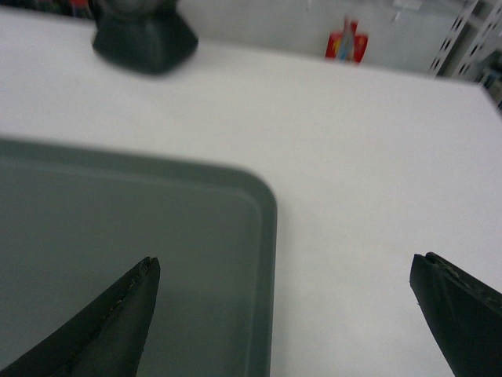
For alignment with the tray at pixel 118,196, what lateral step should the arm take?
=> 10.2 cm left
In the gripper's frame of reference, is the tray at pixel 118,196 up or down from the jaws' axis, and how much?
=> 3.5 cm down
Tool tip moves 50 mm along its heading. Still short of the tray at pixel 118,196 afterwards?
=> yes
